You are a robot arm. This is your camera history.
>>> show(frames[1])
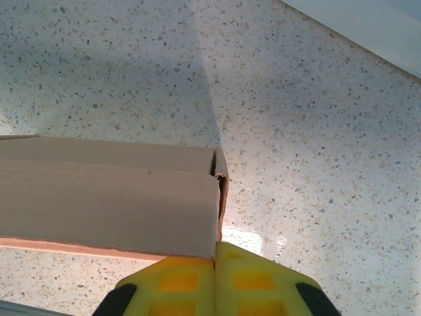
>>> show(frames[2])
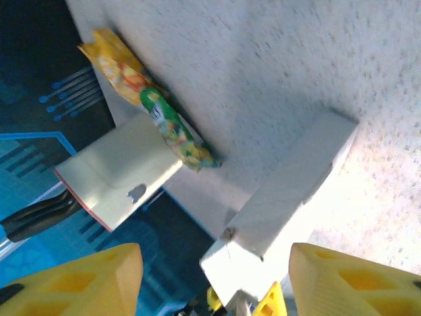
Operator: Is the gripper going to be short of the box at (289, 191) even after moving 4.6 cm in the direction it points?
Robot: Yes.
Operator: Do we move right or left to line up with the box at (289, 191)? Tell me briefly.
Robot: Looks like right.
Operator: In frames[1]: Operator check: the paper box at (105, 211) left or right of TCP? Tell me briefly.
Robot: Left!
